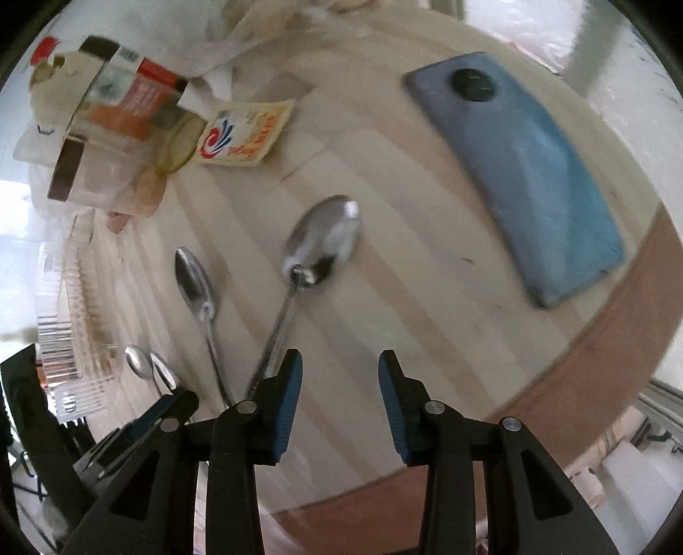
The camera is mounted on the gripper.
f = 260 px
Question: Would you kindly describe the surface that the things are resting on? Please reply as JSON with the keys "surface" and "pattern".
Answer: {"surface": "light tabletop with a brown edge", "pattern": "striped"}

Question: Range to the sachet seen at (246, 135) in centimeters? Write numbers in words.
Answer: sixteen centimetres

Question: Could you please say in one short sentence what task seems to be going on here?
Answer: A gripper seems to be reaching in to pick up or sort items on a table.

Question: The whole blue phone seen at (534, 179) further away than the point at (232, 320)? (yes/no)
Answer: no

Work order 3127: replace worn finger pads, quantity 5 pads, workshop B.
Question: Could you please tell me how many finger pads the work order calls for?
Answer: The work order calls for 5 pads.

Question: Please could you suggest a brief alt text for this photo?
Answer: Gripper above spoons and a blue phone

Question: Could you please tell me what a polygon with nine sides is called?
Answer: A nonagon

Question: Could you tell me how far apart the point at (153, 193) and the sachet seen at (246, 135) really are in centimeters? Write numbers in words.
Answer: twelve centimetres

